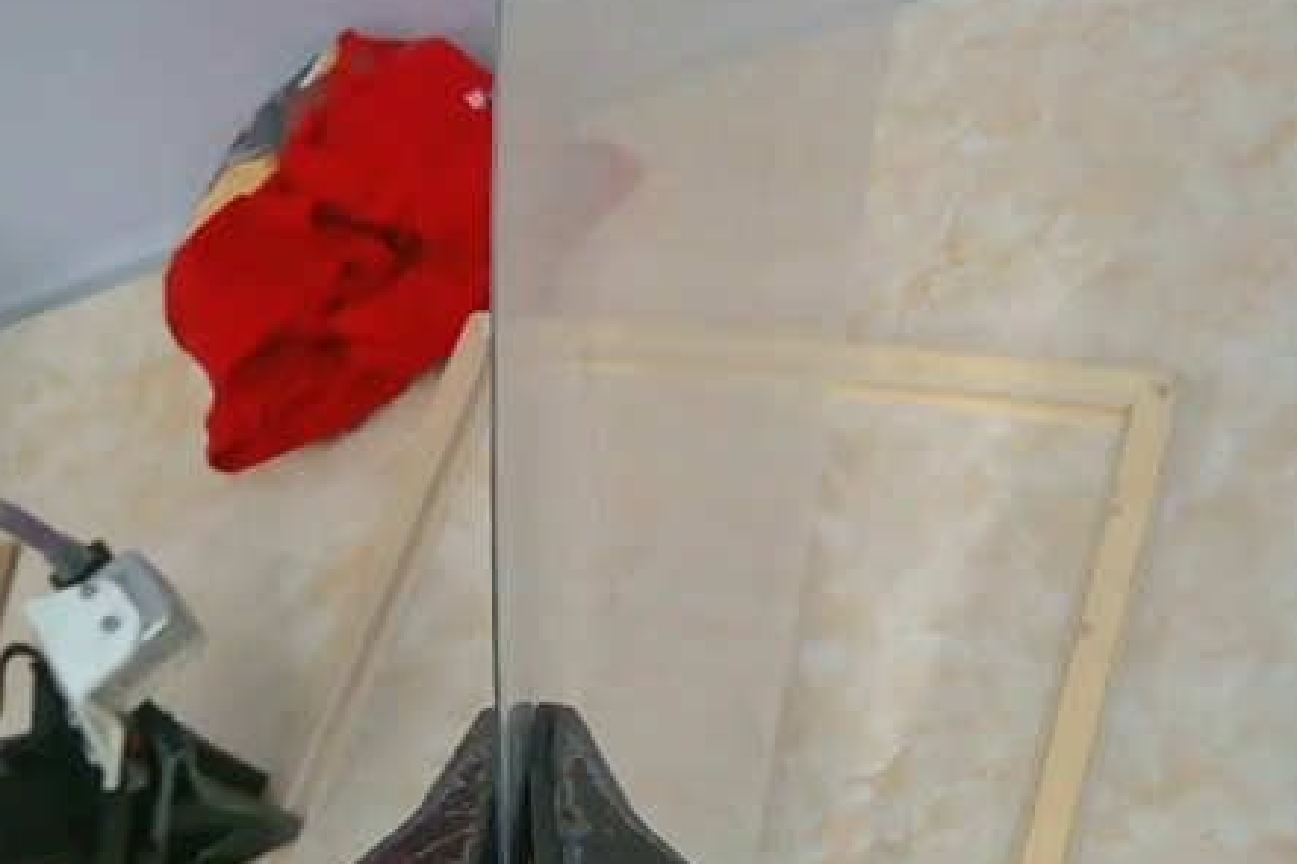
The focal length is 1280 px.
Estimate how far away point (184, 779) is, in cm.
47.5
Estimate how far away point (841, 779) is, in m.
0.496
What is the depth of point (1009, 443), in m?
0.528
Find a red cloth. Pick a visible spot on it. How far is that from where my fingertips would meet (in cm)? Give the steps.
Where the fingertips would meet: pixel (529, 730), depth ~ 14.9 cm
Red cloth: pixel (325, 281), depth ~ 64.9 cm
Ahead = object depth - fingertip depth = 64.9 - 14.9 = 50.0 cm
Right of the fingertips ~ -11.7 cm
Down from the fingertips ~ -15.9 cm
Straight-line distance = sqrt(ahead**2 + right**2 + down**2) = sqrt(50.0**2 + (-11.7)**2 + (-15.9)**2) = 53.8 cm
